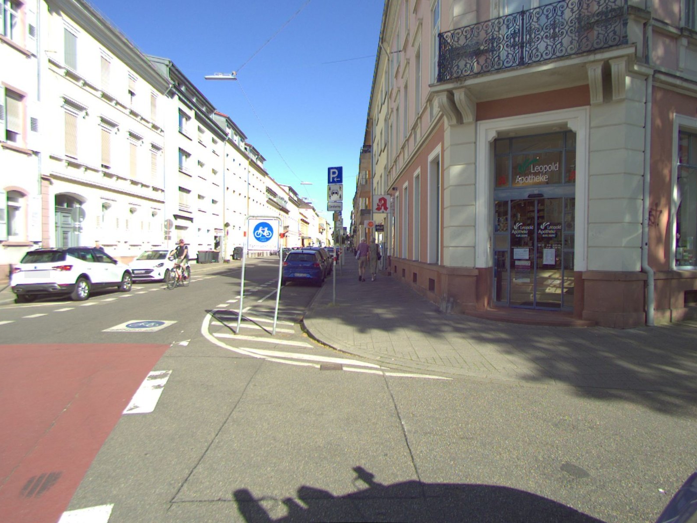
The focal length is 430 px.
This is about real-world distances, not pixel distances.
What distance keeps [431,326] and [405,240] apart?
9.26m

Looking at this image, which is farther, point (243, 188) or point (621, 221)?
point (243, 188)

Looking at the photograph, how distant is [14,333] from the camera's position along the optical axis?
308 inches

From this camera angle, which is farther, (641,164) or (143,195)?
(143,195)

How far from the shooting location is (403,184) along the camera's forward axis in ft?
56.1

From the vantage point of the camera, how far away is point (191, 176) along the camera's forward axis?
34.3 meters

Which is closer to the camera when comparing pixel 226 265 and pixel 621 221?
pixel 621 221

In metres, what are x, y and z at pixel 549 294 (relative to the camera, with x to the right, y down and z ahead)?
(4.91, 0.77, 10.39)

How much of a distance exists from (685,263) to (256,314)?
29.6 feet

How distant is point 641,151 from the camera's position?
7.15 meters

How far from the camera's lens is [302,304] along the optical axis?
12296 millimetres

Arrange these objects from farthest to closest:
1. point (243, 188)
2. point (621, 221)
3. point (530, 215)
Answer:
point (243, 188)
point (530, 215)
point (621, 221)

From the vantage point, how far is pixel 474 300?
27.9 ft

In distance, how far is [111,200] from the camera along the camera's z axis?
2347 centimetres

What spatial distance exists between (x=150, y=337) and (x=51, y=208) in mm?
14972

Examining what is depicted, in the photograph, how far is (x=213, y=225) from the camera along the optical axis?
133 ft

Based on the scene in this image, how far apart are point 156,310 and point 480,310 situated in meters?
7.48

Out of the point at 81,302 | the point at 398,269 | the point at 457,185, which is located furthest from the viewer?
the point at 398,269

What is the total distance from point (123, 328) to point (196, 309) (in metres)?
2.65

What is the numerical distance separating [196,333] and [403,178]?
11.4 m

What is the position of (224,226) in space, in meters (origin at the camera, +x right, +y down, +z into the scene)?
(-12.43, -3.41, 43.75)

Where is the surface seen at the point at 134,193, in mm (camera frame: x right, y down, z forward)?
(-12587, -3872, 25854)

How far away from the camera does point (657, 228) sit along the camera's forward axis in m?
7.44
